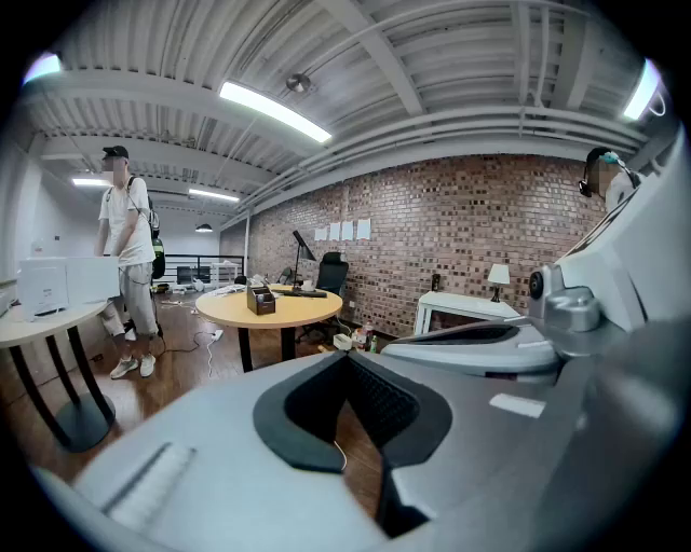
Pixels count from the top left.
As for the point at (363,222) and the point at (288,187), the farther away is the point at (288,187).
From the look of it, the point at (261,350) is 170 cm from the camera.
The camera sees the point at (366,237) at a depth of 234 cm.
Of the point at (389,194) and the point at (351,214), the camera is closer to the point at (389,194).
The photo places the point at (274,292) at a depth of 114 cm.
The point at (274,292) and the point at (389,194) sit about 195 cm from each other.
